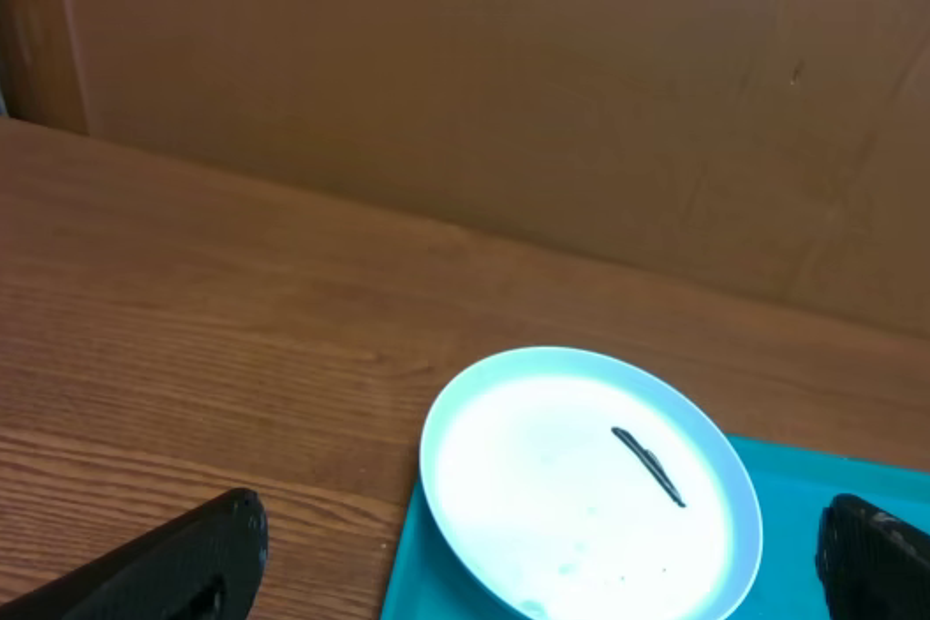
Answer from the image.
The up/down offset of the tray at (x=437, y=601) from the tool axis, in the gripper's frame, is 14.7 cm down.
The tray lies ahead of the gripper tips, along the gripper axis, by 9.8 cm.
The lateral shift required before the jaws line up with the tray is 4.5 cm to the left.
